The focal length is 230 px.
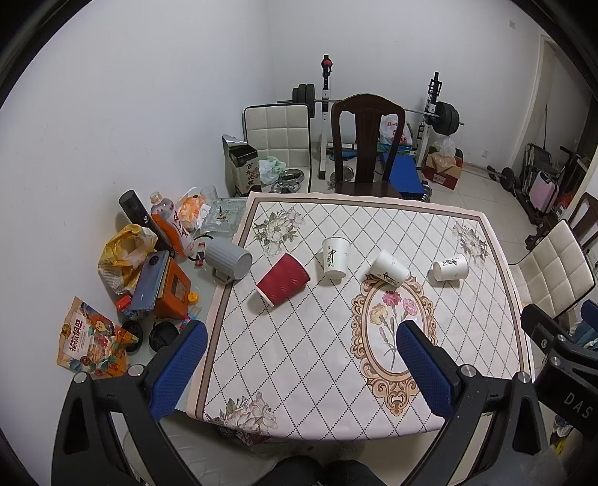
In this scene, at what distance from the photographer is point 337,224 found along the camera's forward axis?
674 millimetres

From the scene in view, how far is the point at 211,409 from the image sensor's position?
1.199 feet

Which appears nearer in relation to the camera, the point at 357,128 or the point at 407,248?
the point at 407,248

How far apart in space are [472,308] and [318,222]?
1.683 feet

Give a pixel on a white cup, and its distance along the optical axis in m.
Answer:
(334,257), 0.531 m

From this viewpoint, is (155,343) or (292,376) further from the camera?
(155,343)

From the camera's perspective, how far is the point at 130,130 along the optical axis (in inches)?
17.90

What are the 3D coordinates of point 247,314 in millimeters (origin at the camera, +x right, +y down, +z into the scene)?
(-120, 167, 510)

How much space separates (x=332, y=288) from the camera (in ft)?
1.782

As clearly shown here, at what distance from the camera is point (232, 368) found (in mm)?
427

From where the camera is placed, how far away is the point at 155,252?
1.595 ft

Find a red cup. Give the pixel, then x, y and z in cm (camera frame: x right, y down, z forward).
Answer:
(283,279), at (-3.4, 7.8, 49.2)

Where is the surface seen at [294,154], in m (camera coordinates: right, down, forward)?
(-0.031, -0.552, 1.374)

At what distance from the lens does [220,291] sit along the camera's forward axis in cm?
55.1

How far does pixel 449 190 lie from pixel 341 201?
183.0cm

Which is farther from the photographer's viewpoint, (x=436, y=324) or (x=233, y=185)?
(x=233, y=185)

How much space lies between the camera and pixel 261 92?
4.952 ft

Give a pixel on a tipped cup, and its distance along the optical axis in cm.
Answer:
(388, 267), 50.3 cm

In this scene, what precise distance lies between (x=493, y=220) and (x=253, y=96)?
7.711ft

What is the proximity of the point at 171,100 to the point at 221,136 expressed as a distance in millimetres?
431
